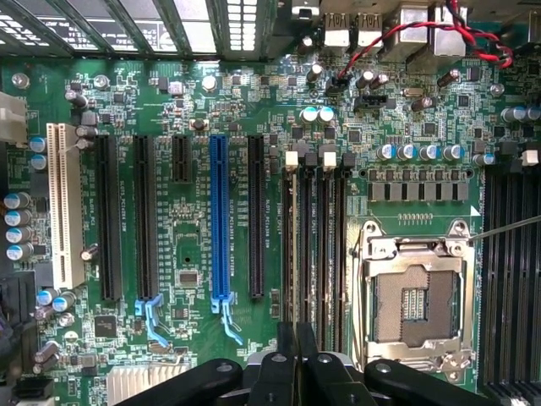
(1) What's the depth of point (37, 80) in this frame? (in inches) No need to be exact. Spell it out.
Solution: seven inches
(2) Distance between point (88, 33) and point (37, 80) please
(in inches) No need to be exact. Spell it out.
Solution: two inches
(3) Find the distance between point (489, 23) and the camera. (in inches) No need to be exact. Spell it out.
Solution: seven inches
(4) Camera-to-point (243, 319) range? (in inches) No need to be exact. Spell it out.
Solution: eight inches
(5) Estimate the distance from the camera to point (228, 281). (in inches) No need to be exact. Spell it out.
Solution: eight inches
(6) the depth at point (30, 174)? (in inches) No need to be exact. Spell it out.
Solution: seven inches
(7) For this image, determine the depth of point (320, 181). (in inches) No need to be exact. Spell it out.
Solution: eight inches
